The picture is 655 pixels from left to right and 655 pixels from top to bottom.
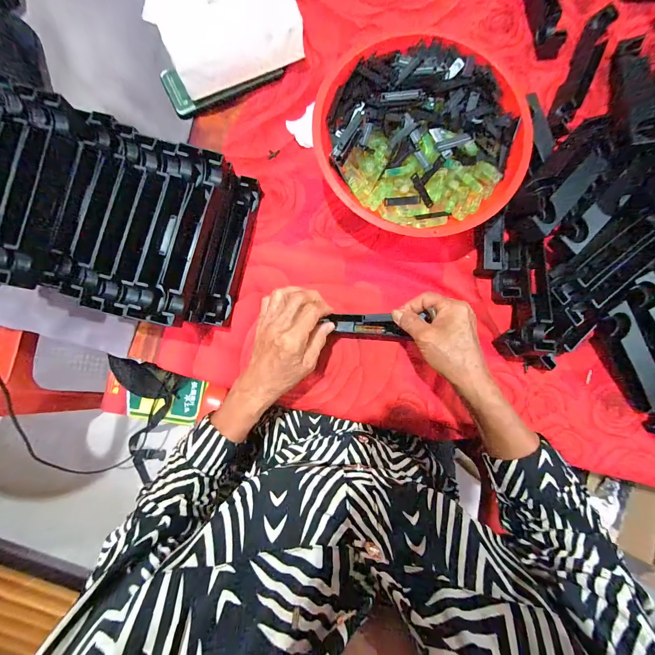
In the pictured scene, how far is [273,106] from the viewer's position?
418 mm

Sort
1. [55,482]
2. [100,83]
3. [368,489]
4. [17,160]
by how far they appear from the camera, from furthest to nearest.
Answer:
[55,482] > [100,83] > [17,160] > [368,489]

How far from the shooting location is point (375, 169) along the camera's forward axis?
1.213ft

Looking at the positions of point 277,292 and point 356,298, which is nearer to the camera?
point 277,292

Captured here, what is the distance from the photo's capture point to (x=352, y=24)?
1.442ft

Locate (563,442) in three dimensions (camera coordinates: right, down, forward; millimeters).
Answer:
(322, 157, 404)

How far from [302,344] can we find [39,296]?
37.4 centimetres

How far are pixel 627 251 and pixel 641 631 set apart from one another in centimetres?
38.3

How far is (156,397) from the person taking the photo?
808mm

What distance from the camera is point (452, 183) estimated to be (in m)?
0.372

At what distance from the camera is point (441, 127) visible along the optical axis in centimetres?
35.1

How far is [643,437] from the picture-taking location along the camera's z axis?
1.343 ft

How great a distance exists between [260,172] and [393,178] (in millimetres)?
182

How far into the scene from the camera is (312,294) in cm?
33.4

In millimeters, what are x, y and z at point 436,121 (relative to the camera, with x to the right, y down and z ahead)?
(128, -243, 349)

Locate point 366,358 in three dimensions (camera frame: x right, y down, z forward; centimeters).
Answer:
(5.2, 4.2, 39.3)

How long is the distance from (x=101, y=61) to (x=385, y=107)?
1.397 ft

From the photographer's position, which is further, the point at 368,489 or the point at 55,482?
the point at 55,482

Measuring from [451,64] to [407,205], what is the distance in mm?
152

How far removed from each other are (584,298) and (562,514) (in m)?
0.241

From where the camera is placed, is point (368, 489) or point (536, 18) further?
point (536, 18)

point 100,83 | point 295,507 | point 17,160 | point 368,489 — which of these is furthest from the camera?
point 100,83

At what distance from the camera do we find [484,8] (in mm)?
438
